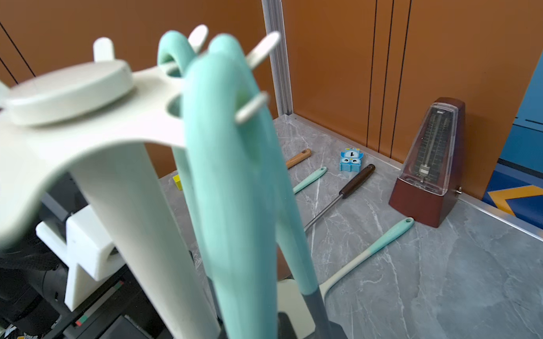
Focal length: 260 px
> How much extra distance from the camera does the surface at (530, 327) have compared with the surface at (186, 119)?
31.0 cm
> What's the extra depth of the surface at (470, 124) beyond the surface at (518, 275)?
9.6 cm
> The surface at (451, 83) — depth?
50.8 cm
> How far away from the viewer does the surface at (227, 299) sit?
5.9 cm
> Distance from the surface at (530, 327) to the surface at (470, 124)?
30.9 cm
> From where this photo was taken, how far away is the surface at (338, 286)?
43.6 cm
